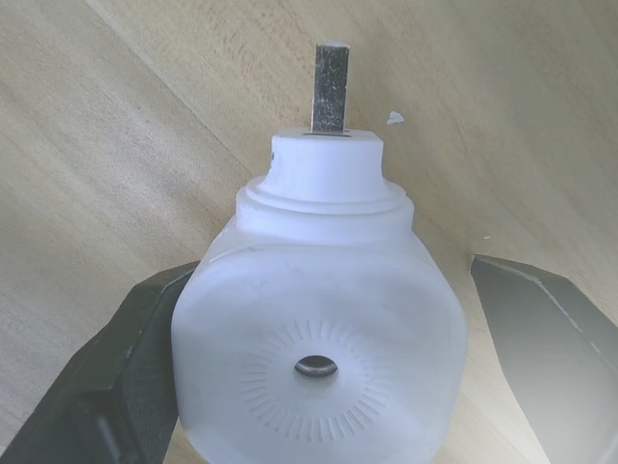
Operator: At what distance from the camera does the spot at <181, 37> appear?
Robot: 9.0 centimetres
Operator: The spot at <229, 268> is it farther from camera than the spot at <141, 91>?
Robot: No
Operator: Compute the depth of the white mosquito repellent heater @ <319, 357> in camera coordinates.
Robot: 7.5 centimetres
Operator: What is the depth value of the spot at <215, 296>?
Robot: 6.7 centimetres
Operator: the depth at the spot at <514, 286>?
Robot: 8.1 centimetres
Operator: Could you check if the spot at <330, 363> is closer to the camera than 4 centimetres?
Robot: No
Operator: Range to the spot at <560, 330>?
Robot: 6.7 centimetres
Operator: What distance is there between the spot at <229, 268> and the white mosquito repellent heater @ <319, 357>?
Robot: 2.6 centimetres
